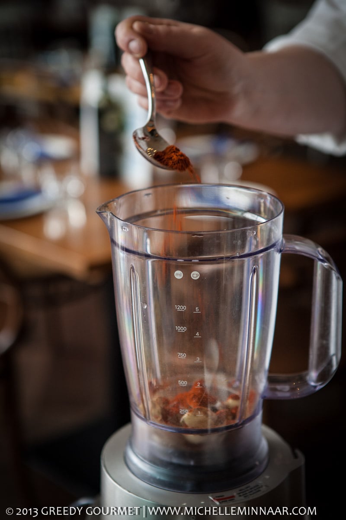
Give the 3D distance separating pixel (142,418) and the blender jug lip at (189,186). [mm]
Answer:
195 millimeters
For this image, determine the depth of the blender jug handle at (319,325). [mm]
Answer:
749 millimeters
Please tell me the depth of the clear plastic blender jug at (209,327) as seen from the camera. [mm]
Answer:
701 millimeters
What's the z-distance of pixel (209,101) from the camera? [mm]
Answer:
938 millimeters
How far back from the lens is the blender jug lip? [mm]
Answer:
767 millimeters
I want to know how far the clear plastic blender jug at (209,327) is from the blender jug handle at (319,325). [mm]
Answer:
104 millimeters
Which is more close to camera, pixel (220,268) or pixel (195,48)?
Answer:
pixel (220,268)
